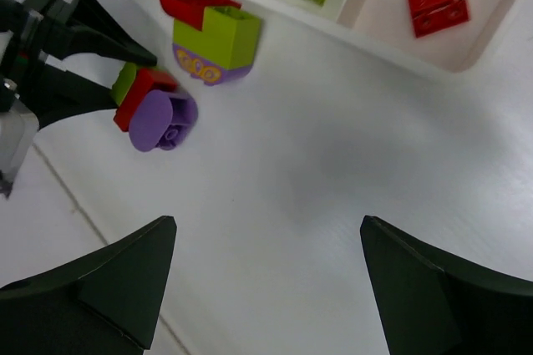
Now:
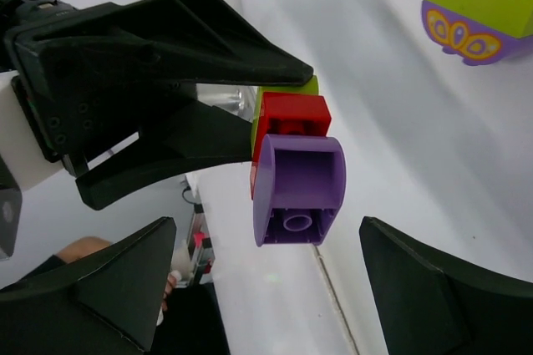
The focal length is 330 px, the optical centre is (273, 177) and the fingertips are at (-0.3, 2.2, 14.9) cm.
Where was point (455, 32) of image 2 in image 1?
[195, 64]
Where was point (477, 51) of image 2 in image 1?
[209, 77]
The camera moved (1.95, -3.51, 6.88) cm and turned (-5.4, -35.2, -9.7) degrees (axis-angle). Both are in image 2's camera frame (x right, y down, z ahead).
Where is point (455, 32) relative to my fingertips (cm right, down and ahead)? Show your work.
Same point in image 1: (195, 64)
Lens distortion: small, but the point shifts too little to triangulate reliably
Estimated depth ~ 17.7 cm
Right of the camera ~ 9.9 cm
Down from the camera ~ -7.9 cm
Offset = (right, down, depth) - fingertips = (9.9, -7.9, 17.7) - (-0.3, 2.2, 14.9) = (10.2, -10.1, 2.8) cm
Between the fingers? no
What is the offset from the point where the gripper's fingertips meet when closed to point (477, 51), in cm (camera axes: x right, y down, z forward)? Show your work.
Same point in image 1: (209, 77)
Lens distortion: small, but the point shifts too little to triangulate reliably
Estimated depth ~ 16.8 cm
Right of the camera = (x - centre x) * depth / focal length = (477 - 273) * 16.8 / 330 = 10.4 cm
Down from the camera = (y - centre y) * depth / focal length = (51 - 177) * 16.8 / 330 = -6.4 cm
Offset = (right, down, depth) - fingertips = (10.4, -6.4, 16.8) - (-0.3, 2.2, 14.9) = (10.7, -8.6, 1.9) cm
Between the fingers? no
